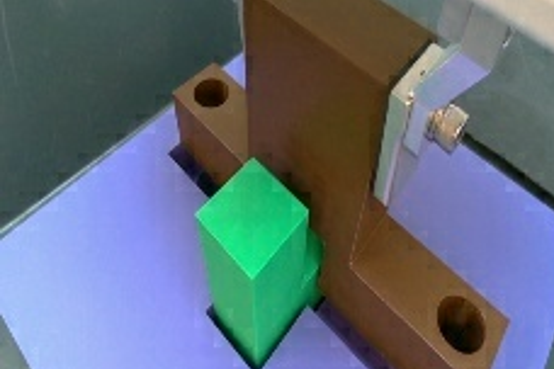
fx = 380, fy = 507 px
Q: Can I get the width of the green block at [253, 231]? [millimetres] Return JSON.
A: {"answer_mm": 38}
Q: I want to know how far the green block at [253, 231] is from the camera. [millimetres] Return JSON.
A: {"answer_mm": 136}
